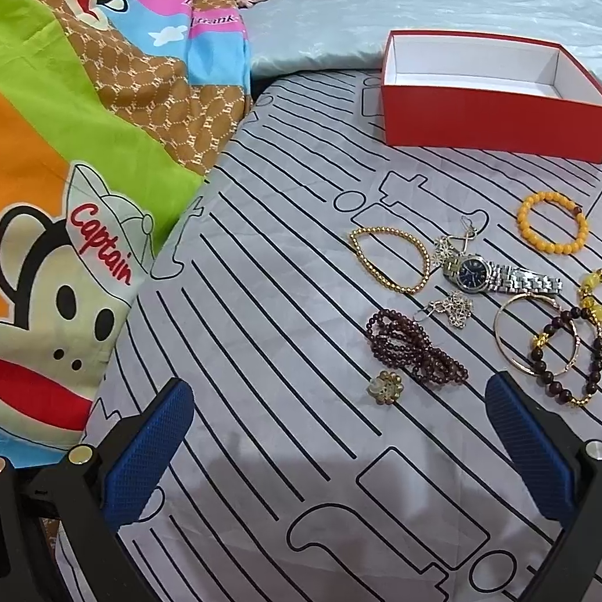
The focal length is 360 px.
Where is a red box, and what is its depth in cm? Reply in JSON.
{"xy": [496, 119], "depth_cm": 27.4}
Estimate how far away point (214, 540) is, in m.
0.151
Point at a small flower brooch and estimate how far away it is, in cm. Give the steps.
Position in the image: (386, 387)
Endpoints: (374, 399), (399, 374)
Size in pixels = √((399 - 374)² + (399 - 374)²) = 35 px
True size ≈ 2.0 cm
Depth = focal length · true size / size in pixels = 360 · 2.0 / 35 = 20.6 cm
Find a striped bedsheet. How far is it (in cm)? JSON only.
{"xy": [278, 360], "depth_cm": 21.6}
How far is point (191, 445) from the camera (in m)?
0.188
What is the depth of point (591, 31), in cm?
45.9
